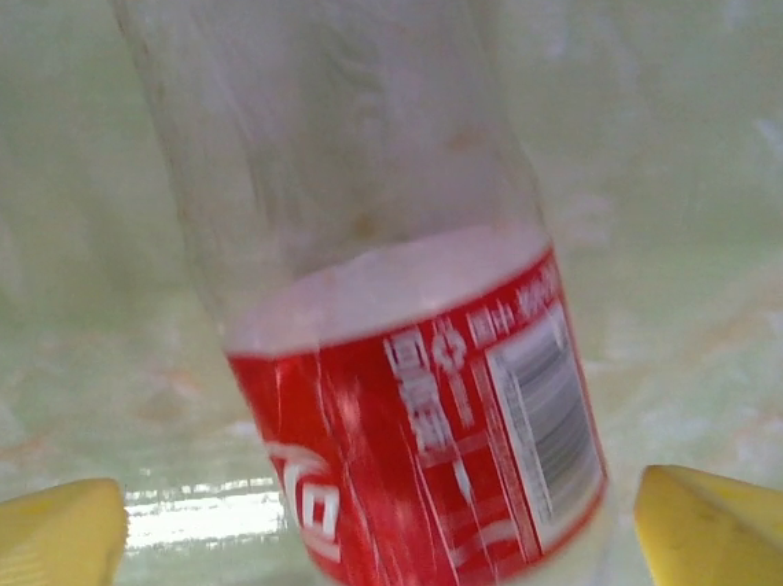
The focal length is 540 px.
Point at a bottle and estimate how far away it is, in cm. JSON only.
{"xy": [407, 430], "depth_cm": 7.5}
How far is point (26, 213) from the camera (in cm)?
12.4
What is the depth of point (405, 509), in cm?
7.8
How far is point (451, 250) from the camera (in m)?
0.08
